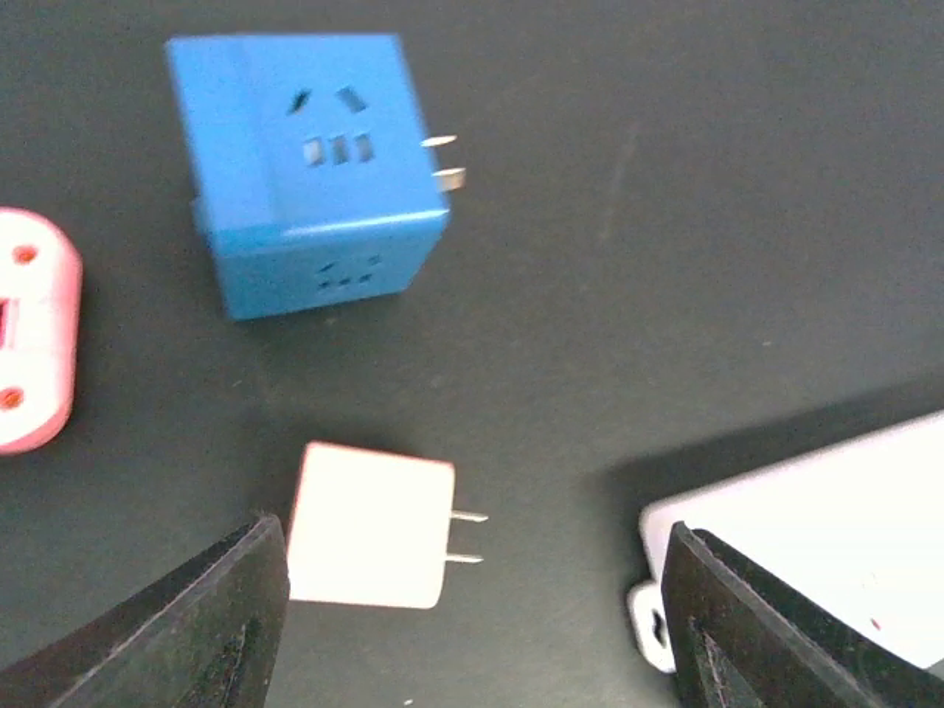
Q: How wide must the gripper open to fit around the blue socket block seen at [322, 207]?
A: 5.6 cm, roughly.
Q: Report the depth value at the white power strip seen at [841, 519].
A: I'd estimate 21.0 cm.
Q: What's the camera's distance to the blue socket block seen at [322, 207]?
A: Maybe 14.1 cm.
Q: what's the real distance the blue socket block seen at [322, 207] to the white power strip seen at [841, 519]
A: roughly 20.8 cm
